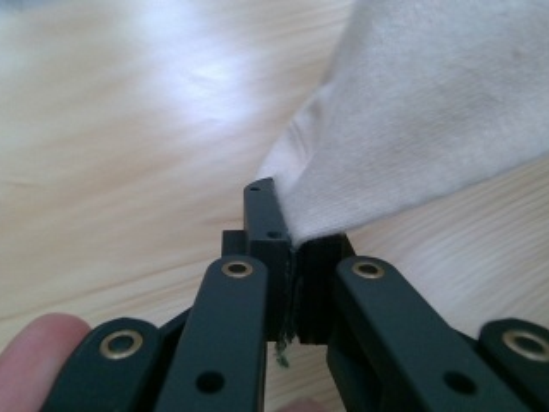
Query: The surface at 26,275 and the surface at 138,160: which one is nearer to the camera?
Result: The surface at 26,275.
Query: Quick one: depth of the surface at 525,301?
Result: 0.135 m.
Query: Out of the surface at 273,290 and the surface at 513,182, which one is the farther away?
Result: The surface at 513,182.
